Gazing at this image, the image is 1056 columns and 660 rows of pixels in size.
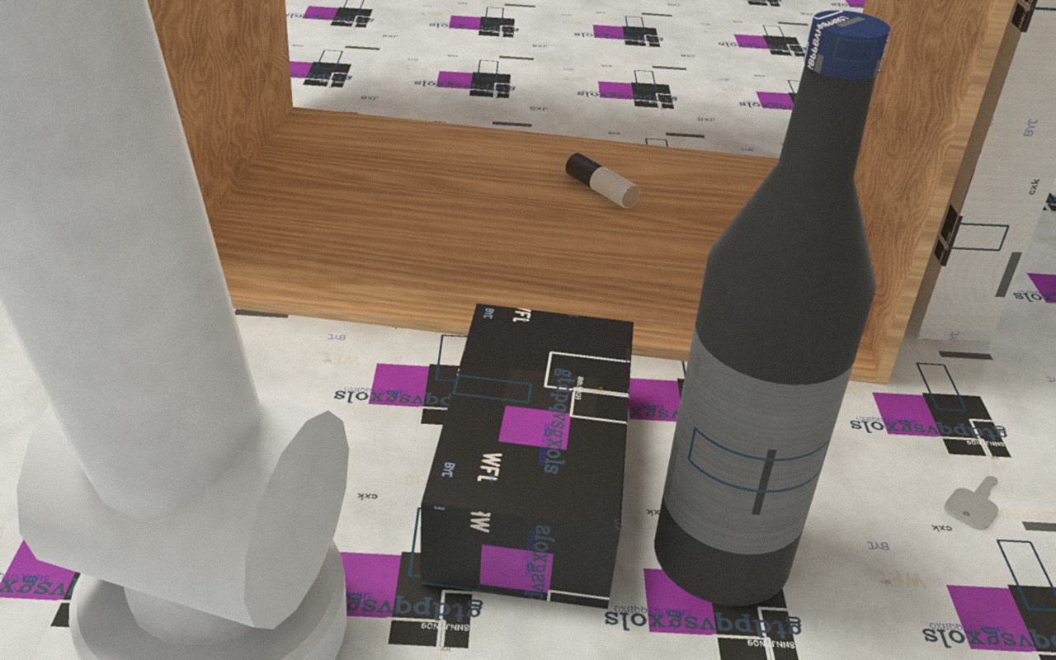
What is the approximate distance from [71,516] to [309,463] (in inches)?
3.83

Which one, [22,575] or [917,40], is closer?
[22,575]

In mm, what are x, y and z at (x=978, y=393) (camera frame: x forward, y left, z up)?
(725, -305, -43)

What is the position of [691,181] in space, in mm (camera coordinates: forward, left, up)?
(931, -143, 129)

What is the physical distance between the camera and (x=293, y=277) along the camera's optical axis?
2.534ft

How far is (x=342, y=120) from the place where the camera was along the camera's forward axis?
3.239 feet

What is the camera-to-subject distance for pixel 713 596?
56.2 cm

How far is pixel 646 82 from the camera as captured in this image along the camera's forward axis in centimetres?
112.4

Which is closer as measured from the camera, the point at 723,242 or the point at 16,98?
the point at 16,98

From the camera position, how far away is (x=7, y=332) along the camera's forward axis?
714 mm

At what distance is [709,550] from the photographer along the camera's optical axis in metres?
0.55

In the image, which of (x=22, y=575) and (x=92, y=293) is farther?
(x=22, y=575)

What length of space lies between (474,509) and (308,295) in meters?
0.29

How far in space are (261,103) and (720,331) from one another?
56.8cm

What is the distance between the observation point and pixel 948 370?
745 millimetres

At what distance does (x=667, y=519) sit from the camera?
56.6 cm

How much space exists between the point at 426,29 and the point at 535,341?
677 mm
